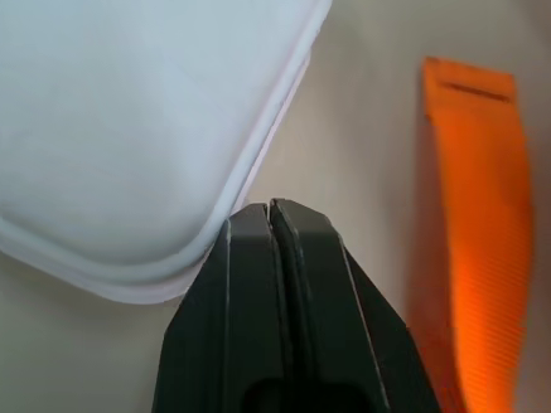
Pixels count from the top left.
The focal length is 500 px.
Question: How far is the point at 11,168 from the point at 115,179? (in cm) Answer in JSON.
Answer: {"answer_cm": 1.8}

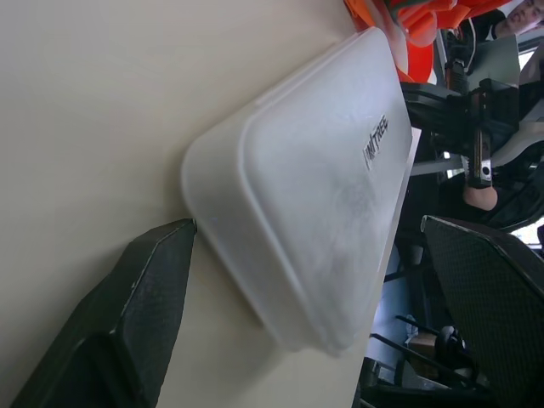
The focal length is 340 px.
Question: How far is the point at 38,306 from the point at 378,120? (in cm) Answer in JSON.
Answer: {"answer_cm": 14.8}

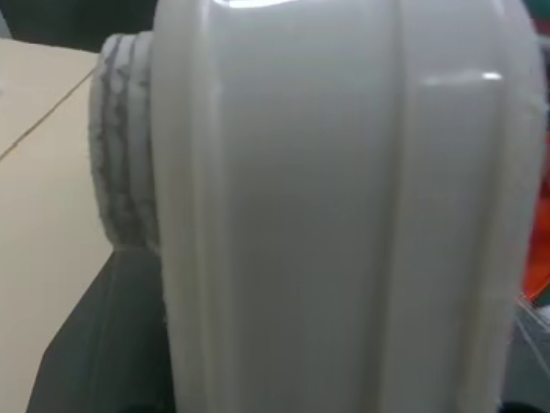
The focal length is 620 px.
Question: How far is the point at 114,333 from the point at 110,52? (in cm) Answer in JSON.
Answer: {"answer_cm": 3.0}

